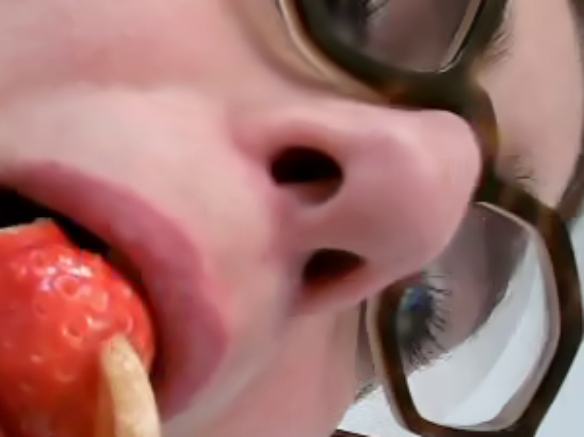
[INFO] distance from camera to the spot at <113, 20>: 19.6 centimetres
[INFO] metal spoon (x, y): no metal spoon in this image
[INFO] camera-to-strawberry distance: 17.4 centimetres
